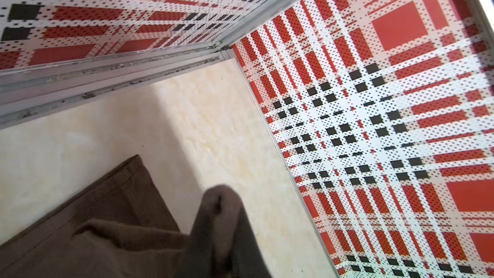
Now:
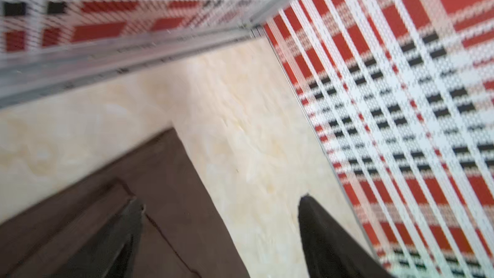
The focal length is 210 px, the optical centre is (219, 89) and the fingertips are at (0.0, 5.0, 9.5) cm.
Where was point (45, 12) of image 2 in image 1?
[3, 38]
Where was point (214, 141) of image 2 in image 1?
[183, 165]
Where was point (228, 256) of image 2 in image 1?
out of view
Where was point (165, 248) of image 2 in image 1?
out of view
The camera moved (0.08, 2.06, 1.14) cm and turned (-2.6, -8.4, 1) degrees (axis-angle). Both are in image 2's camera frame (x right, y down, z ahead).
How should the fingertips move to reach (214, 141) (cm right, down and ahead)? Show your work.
Same point in image 1: (183, 165)
Lens distortion: small, but non-square pixels can throw off triangulation
Depth ≈ 31.8 cm
Right of the camera ≈ -0.7 cm
Down from the camera ≈ 7.3 cm
From the fingertips = (right, down, depth) - fingertips = (-0.7, 7.3, 31.8) - (0.0, 5.0, 9.5) = (-0.7, 2.3, 22.3) cm
Between the fingers? no
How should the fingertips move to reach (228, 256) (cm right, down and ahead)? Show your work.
Same point in image 1: out of view, so can't triangulate
Depth ≈ 26.9 cm
Right of the camera ≈ 1.2 cm
Down from the camera ≈ 20.0 cm
From the fingertips = (right, down, depth) - fingertips = (1.2, 20.0, 26.9) - (0.0, 5.0, 9.5) = (1.2, 15.0, 17.4) cm
Between the fingers? no
